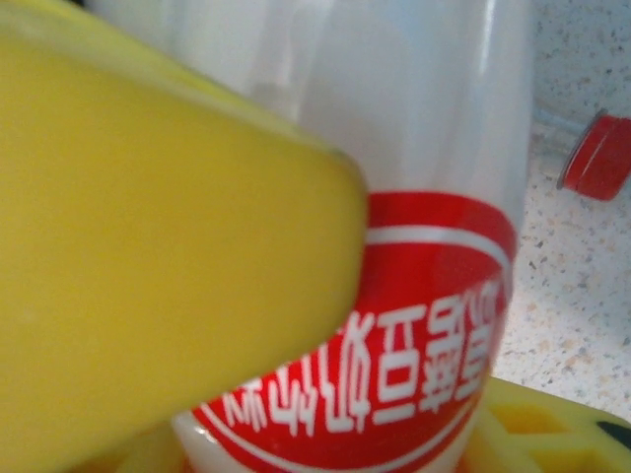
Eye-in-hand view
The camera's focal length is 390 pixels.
(1) how about pixel (596, 98), is it farther than 8 centimeters from the camera
(Y/N)
Solution: Y
(2) Between pixel (570, 269) and pixel (599, 66), how far is it in centimeters?
Solution: They're about 9.6 centimeters apart.
(3) At what distance from the camera does pixel (599, 66) appear in centimeters?
Solution: The camera is 17.7 centimeters from pixel (599, 66).
(4) the camera and pixel (606, 318) more than 10 centimeters apart? (Y/N)
Solution: Y
(5) Compute the depth of pixel (577, 47) in camera coordinates. Report lengths in centimeters.
Solution: The camera is 18.3 centimeters from pixel (577, 47).
(6) Can you tell how far pixel (535, 358) is from the camera in centimeters?
Solution: Maybe 17.1 centimeters.
(7) Say the depth of pixel (518, 280). Report lengths in centimeters.
Solution: The depth is 18.0 centimeters.
